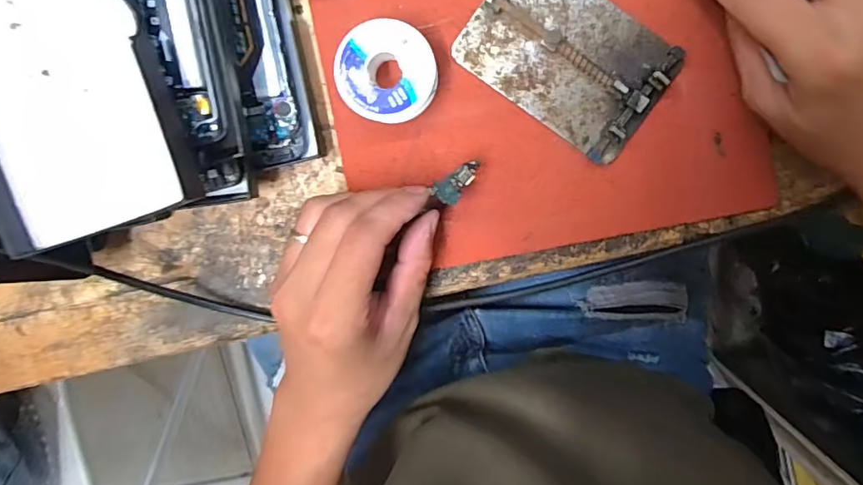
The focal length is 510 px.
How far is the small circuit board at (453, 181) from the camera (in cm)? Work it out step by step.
Edge pixels: (431, 197), (480, 164)
Physical span ≈ 3.4 cm
Span in pixels = sqrt((480 - 431)^2 + (197 - 164)^2) = 59 px
Depth = focal length * physical span / span in pixels = 510 * 3.4 / 59 = 29.4 cm
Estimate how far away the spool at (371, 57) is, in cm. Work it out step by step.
Edge pixels: (385, 18), (386, 124)
Physical span ≈ 6.1 cm
Span in pixels = sqrt((386 - 385)^2 + (124 - 18)^2) = 106 px
Depth = focal length * physical span / span in pixels = 510 * 6.1 / 106 = 29.3 cm
